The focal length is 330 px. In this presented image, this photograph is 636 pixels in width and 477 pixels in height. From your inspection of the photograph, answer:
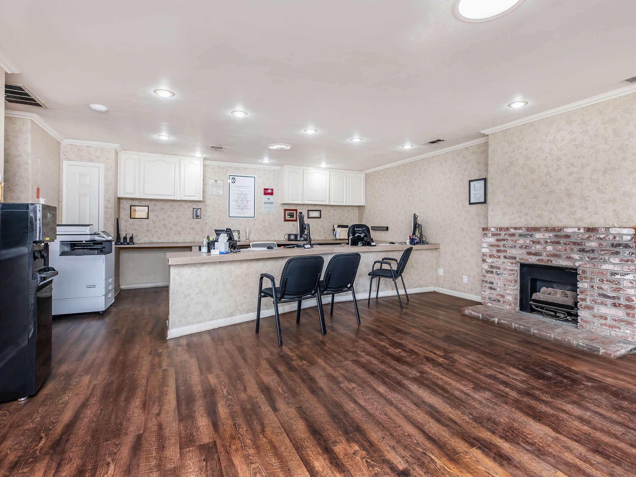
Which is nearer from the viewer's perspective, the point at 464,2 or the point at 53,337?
the point at 464,2

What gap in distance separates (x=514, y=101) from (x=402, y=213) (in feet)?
11.0

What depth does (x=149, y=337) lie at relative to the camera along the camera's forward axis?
356 centimetres

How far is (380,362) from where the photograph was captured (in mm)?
2854

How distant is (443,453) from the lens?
5.55 ft

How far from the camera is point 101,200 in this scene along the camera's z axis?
5359 millimetres

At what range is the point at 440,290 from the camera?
18.8 feet

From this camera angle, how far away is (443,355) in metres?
2.99

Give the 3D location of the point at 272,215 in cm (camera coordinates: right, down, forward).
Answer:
(-98, -51, 731)

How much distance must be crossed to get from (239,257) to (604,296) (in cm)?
390

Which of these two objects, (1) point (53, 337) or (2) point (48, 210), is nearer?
(2) point (48, 210)

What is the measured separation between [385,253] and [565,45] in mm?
3516

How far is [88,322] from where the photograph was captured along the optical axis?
13.5 feet

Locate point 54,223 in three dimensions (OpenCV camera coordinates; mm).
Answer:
(-1998, -112, 2578)

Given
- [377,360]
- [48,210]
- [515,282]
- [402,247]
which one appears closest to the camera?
[48,210]

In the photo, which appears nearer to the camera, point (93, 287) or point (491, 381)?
point (491, 381)

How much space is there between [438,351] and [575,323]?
1903mm

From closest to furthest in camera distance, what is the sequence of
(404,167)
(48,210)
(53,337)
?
1. (48,210)
2. (53,337)
3. (404,167)

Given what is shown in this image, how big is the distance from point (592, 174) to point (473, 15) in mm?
2483

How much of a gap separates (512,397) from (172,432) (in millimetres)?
2198

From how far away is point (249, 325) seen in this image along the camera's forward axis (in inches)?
155

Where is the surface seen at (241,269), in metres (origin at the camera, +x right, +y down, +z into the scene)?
(-0.93, 0.38, 4.05)

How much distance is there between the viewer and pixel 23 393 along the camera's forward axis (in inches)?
89.3
